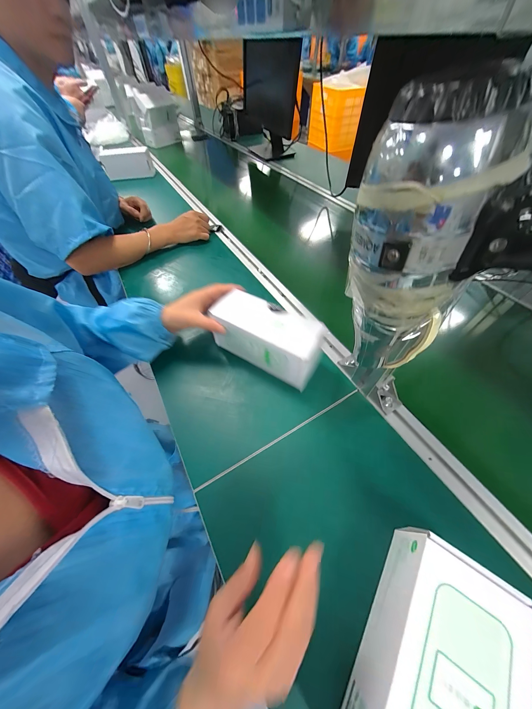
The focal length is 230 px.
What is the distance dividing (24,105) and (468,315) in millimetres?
1053

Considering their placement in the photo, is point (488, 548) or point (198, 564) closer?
point (488, 548)

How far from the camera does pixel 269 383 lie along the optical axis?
0.401 meters

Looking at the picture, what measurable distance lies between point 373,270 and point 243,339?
0.249 meters

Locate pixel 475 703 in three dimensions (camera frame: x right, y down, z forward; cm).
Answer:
(15.0, 25.0, 16.5)

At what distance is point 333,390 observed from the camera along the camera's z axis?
0.392 metres

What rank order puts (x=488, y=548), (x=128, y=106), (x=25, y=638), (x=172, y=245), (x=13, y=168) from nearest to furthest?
1. (x=25, y=638)
2. (x=488, y=548)
3. (x=13, y=168)
4. (x=172, y=245)
5. (x=128, y=106)

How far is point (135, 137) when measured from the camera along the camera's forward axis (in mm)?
1350

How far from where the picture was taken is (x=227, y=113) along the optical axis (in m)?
1.242

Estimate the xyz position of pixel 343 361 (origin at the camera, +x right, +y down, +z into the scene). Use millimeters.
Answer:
(143, 13, 427)

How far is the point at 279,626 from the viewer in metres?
0.167

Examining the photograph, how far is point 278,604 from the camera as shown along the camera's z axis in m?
0.172

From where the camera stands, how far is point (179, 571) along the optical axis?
0.316 meters

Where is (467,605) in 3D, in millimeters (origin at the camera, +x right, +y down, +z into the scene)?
(169, 210, 194)

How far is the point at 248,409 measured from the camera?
0.378m

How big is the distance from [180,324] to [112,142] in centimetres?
170.2

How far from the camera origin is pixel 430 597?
0.199m

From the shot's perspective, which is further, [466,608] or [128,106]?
[128,106]

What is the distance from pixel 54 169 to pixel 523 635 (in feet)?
2.937

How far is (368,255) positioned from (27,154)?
0.667 m

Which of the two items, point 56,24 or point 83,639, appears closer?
point 83,639

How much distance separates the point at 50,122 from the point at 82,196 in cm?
14.5

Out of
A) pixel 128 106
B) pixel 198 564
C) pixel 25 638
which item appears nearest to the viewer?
pixel 25 638
